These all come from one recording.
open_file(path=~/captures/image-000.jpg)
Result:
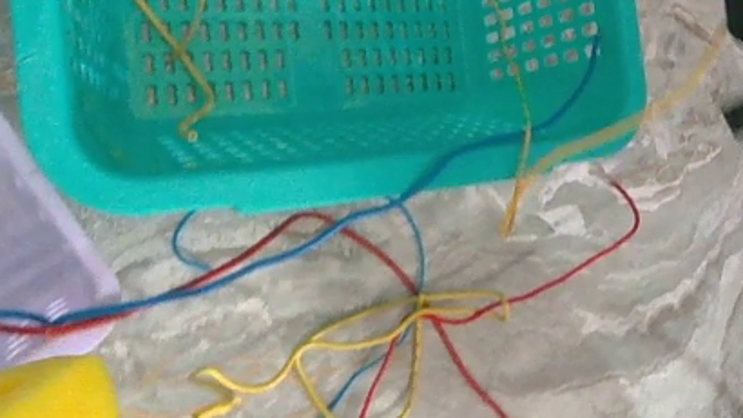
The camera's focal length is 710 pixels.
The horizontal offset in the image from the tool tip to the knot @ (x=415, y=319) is 28 millimeters left.
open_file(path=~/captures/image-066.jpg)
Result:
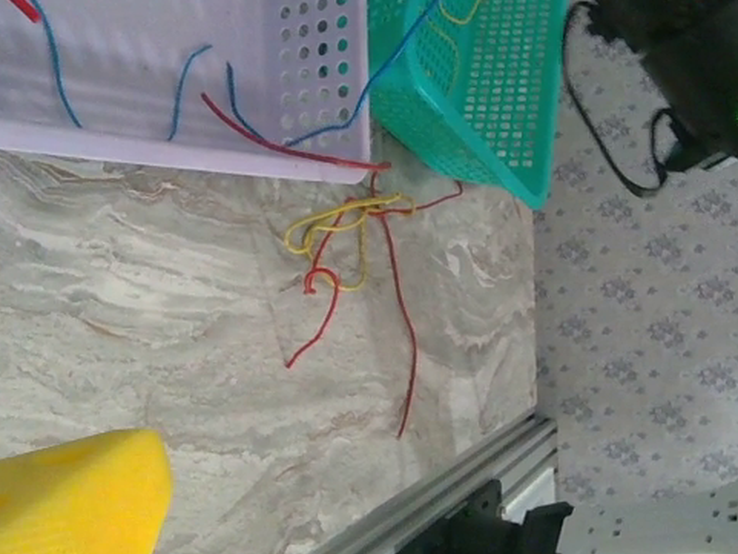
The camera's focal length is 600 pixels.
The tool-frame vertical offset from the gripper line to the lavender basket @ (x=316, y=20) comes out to 31 millimeters up.
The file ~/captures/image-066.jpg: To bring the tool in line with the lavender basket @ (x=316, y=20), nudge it left.
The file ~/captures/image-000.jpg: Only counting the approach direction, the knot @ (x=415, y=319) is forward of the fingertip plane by 237 millimeters.
